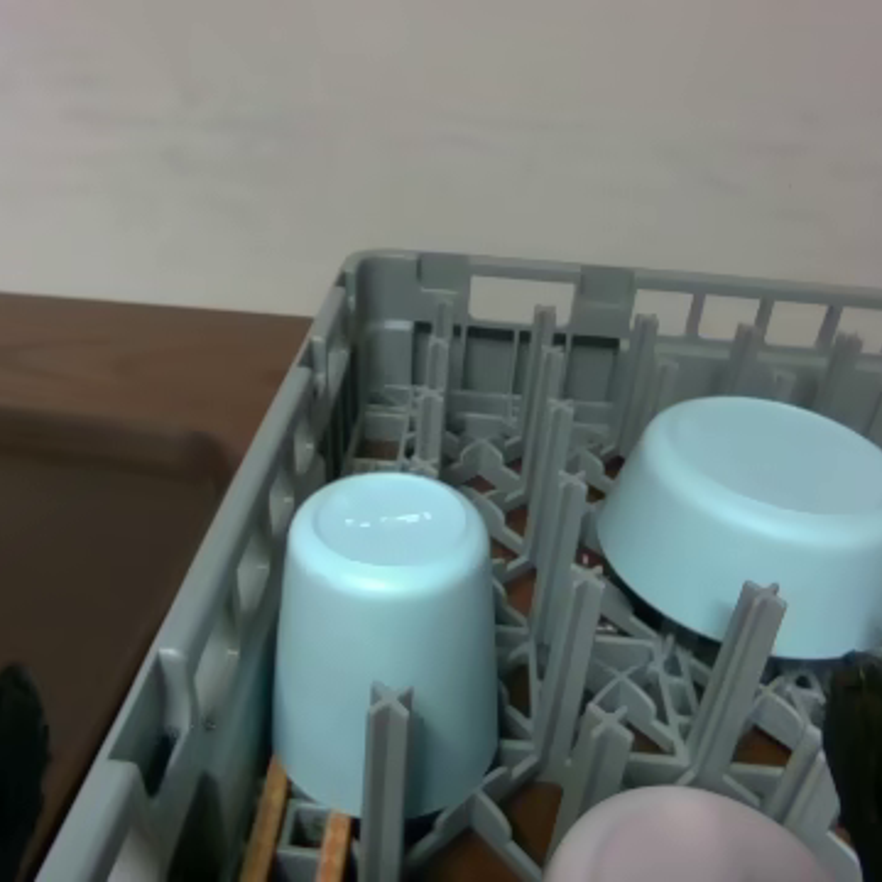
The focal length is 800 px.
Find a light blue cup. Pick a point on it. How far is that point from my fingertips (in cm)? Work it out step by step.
Where the fingertips would meet: pixel (414, 729), depth ≈ 9.5 cm
Light blue cup: pixel (388, 596), depth ≈ 20.7 cm
Ahead = object depth - fingertip depth = 20.7 - 9.5 = 11.2 cm
Right of the fingertips ≈ -0.7 cm
Down from the fingertips ≈ 0.7 cm
Distance = sqrt(ahead^2 + right^2 + down^2) = sqrt(11.2^2 + (-0.7)^2 + 0.7^2) = 11.2 cm
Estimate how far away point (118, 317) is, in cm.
60.6
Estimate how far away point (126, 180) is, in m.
0.587
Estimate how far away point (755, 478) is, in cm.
28.2
